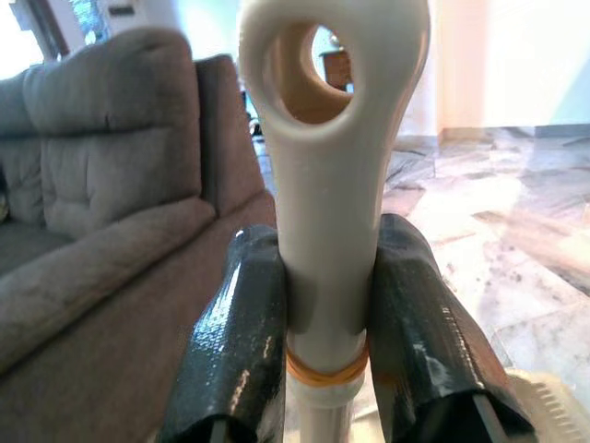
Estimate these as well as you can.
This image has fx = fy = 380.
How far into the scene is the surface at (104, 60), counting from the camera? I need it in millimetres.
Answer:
about 833 mm
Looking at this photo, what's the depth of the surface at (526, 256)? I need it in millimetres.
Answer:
about 1296 mm
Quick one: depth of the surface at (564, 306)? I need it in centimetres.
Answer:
about 107.1 cm
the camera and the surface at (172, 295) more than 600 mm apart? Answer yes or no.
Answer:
yes
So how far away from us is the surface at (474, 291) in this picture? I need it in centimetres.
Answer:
about 119.4 cm
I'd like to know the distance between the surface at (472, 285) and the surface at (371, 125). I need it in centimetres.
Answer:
about 130.0 cm
